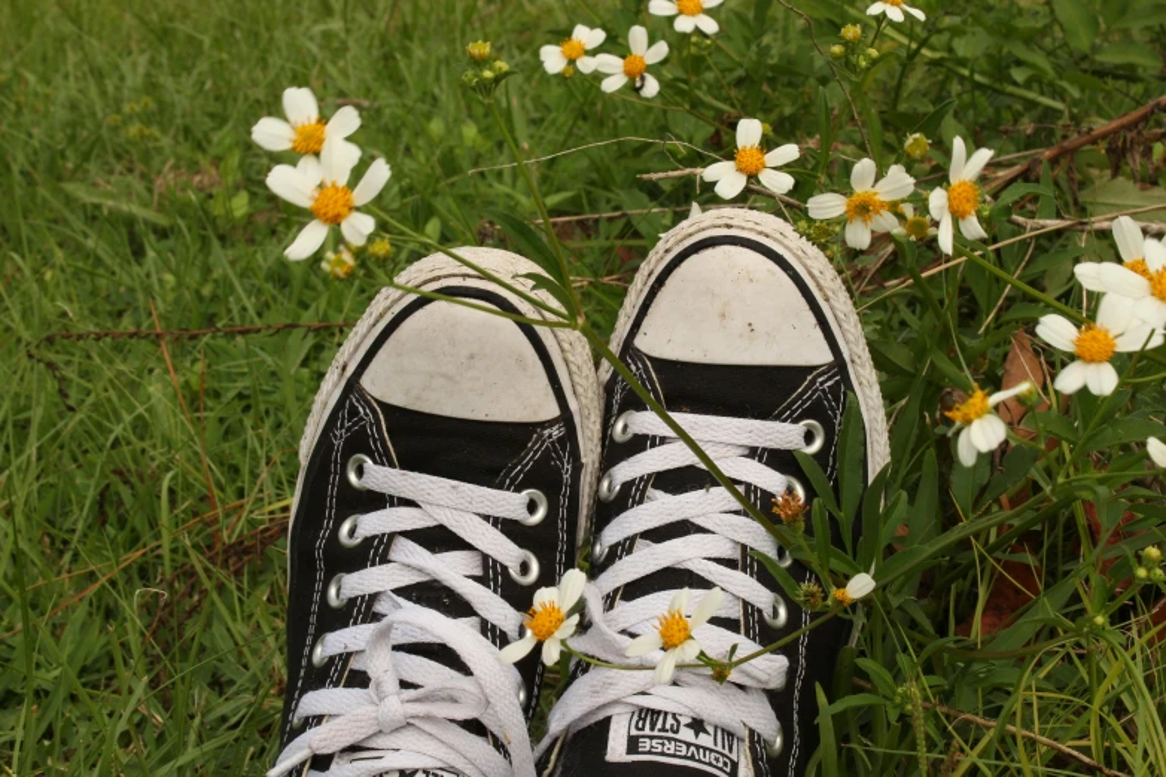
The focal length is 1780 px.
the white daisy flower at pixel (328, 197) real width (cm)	4
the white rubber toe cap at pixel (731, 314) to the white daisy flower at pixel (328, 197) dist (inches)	9
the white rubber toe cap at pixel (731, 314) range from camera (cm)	71
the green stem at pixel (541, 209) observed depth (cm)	53
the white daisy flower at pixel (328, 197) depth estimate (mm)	517
